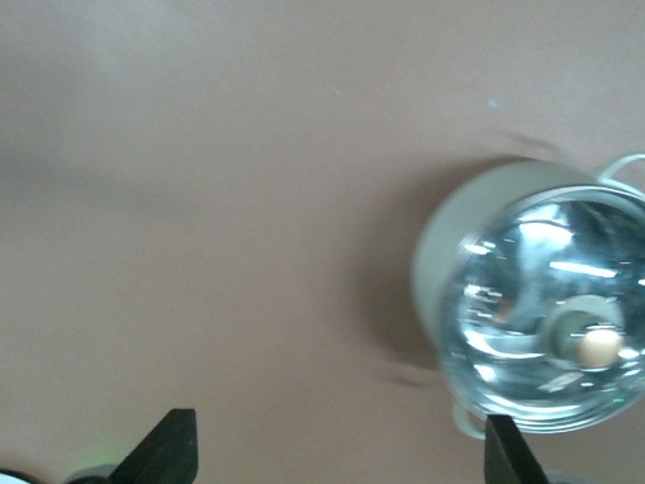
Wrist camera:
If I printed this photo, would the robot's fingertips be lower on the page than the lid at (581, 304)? yes
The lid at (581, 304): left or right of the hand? right
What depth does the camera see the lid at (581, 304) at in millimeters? roughly 401 millimeters
